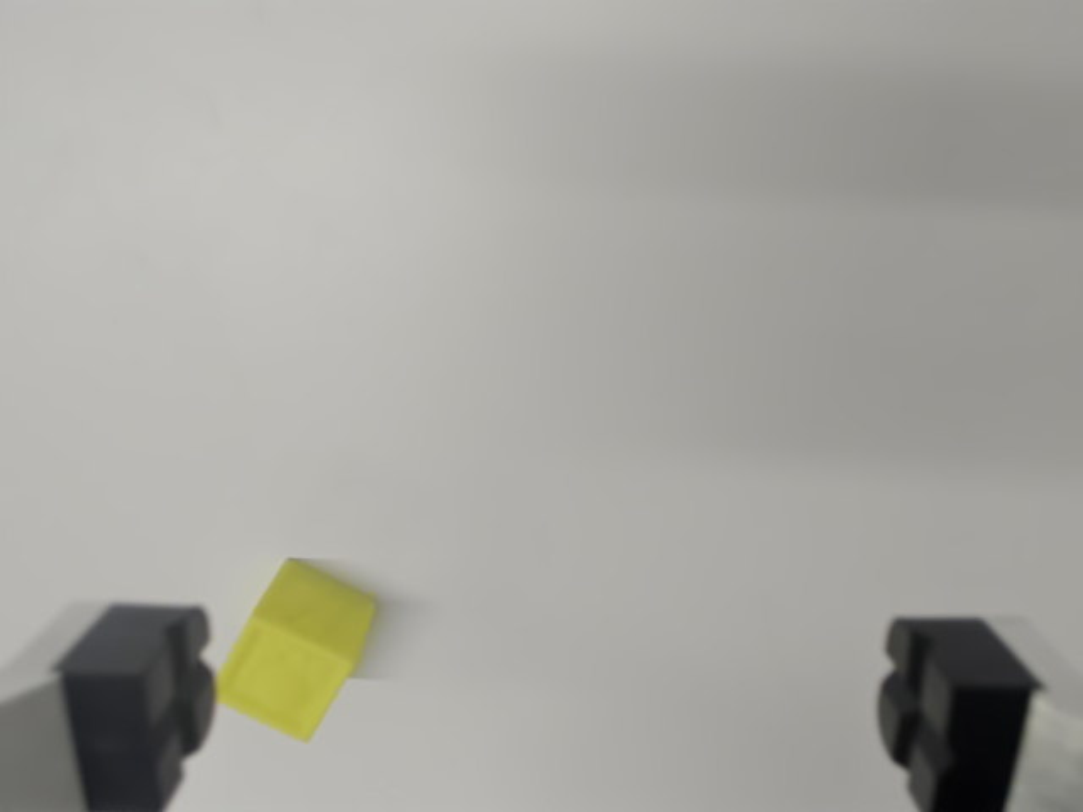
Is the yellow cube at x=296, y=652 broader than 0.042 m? yes
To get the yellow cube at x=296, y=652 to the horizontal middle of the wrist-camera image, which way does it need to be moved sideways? right
